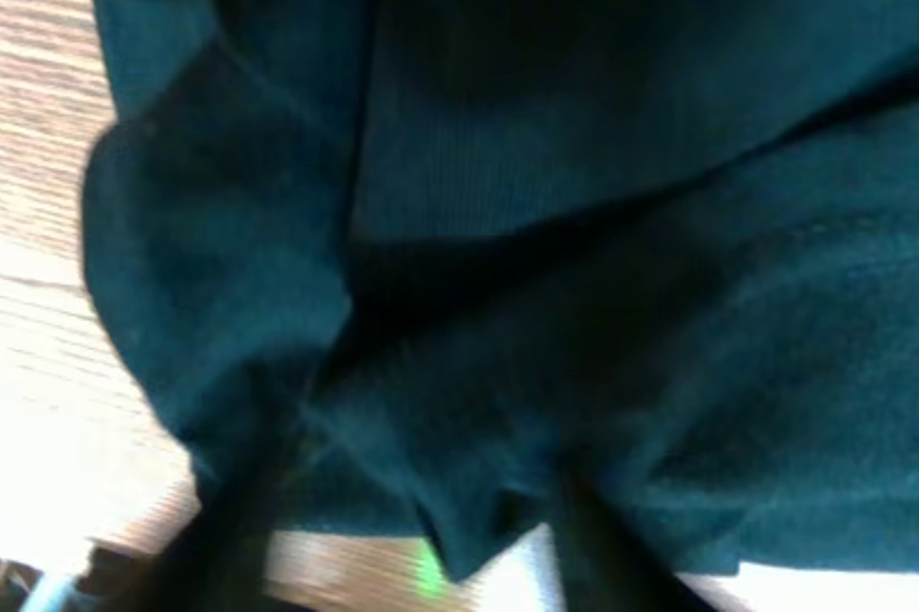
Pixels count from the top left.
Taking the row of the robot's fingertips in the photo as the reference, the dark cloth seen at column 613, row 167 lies above it.
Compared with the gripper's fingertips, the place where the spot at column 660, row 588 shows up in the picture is lower.
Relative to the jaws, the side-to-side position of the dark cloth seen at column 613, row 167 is 3 cm to the right.
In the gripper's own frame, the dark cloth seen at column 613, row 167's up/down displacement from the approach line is 3 cm up.
